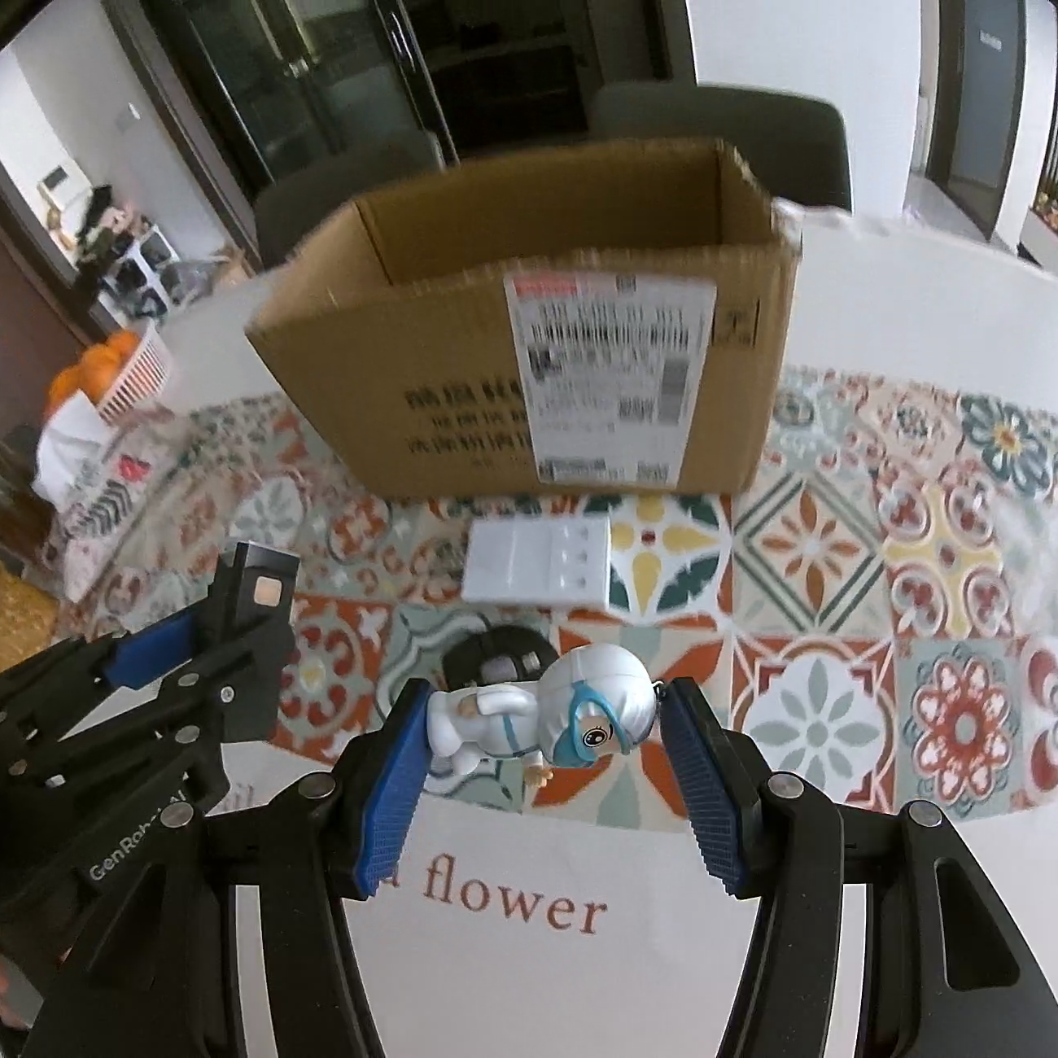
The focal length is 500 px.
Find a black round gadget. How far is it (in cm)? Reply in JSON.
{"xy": [496, 654], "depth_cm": 22.8}
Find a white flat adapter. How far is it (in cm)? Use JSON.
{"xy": [539, 561], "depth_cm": 25.7}
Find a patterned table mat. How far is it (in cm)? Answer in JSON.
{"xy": [950, 586], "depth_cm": 21.7}
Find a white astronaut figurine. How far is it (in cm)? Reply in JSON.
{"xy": [542, 719], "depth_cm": 10.1}
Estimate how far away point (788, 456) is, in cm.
27.4
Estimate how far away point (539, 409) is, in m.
0.219
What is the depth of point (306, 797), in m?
0.069
